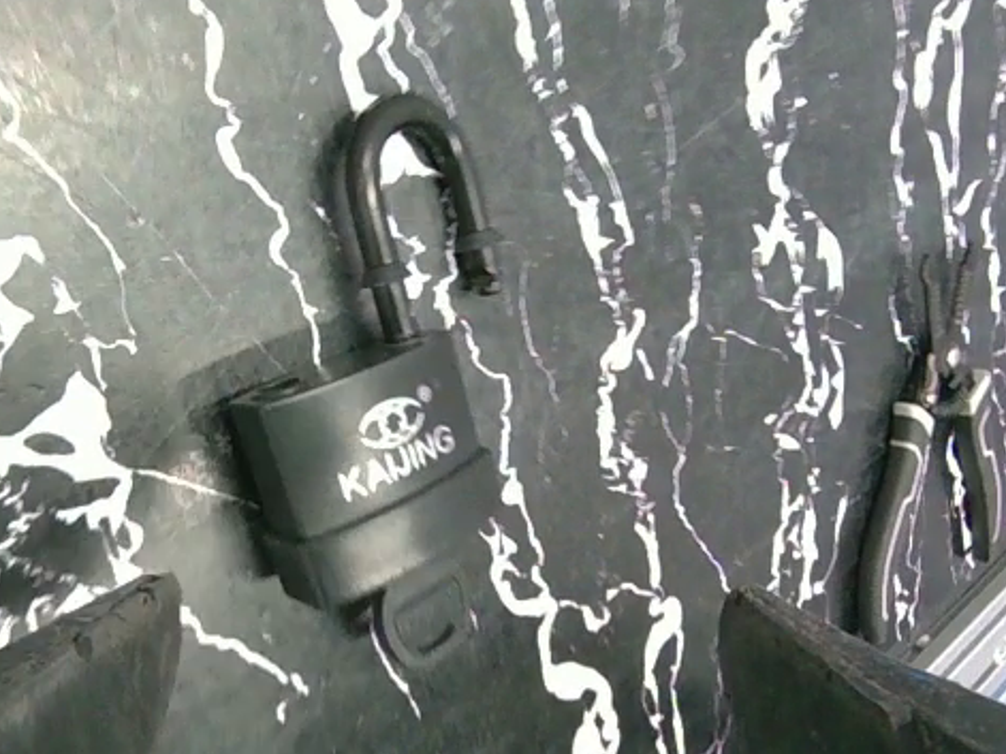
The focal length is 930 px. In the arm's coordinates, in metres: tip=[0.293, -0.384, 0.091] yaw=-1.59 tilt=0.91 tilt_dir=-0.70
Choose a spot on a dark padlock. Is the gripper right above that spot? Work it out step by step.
Dark padlock: pixel (359, 477)
Where the gripper would land: (227, 509)
Gap right in the image ≈ 0.019 m
Gap up in the image ≈ 0.009 m
Image right, in the arm's axes = (cos(yaw), sin(yaw)) = (cos(-1.59), sin(-1.59)) = (-0.019, -1.000)
Image up, in the arm's axes = (-sin(yaw), cos(yaw)) = (1.000, -0.019)
Move = gap right × image right + gap up × image up = 0.019 × (-0.019, -1.000) + 0.009 × (1.000, -0.019) = (0.009, -0.019) m
Goal = tip + move = (0.293, -0.384) + (0.009, -0.019) = (0.302, -0.403) m
Distance to move = √(0.009² + (-0.019)²) = 0.021 m
Lined up (within 0.02 m)? 0.021 ≥ 0.02, so no
